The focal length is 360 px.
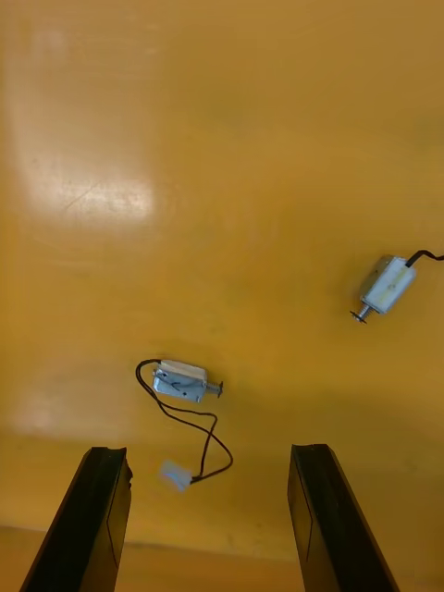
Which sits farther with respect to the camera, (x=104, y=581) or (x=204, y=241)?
(x=204, y=241)

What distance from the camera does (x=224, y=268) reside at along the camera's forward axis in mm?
147

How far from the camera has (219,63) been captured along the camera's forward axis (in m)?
0.132

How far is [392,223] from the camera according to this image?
0.463 ft

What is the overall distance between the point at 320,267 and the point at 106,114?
0.333 ft

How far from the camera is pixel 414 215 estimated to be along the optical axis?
0.140 meters

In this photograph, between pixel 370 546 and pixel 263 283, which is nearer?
pixel 370 546

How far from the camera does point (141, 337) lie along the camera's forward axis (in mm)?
154

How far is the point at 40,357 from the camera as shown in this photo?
157mm

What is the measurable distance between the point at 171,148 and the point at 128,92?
26 millimetres

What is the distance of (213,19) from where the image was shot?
12.9 centimetres

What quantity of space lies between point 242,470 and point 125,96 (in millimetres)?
164

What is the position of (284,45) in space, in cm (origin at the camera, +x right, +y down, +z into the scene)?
(2.6, -8.7, 13.0)

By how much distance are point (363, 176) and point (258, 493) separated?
0.145 metres

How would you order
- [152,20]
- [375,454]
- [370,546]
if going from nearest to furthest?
[370,546] < [152,20] < [375,454]

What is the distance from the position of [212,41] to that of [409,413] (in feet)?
0.558

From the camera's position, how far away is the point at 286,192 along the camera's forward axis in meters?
0.140

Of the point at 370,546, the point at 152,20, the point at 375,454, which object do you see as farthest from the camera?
the point at 375,454

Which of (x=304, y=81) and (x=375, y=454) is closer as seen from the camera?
(x=304, y=81)

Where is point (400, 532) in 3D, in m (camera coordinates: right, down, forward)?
(0.088, 0.115, 0.168)

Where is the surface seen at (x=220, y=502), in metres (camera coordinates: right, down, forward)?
(0.004, 0.101, 0.168)

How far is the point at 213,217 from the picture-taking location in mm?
143

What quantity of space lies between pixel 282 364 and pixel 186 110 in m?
0.108
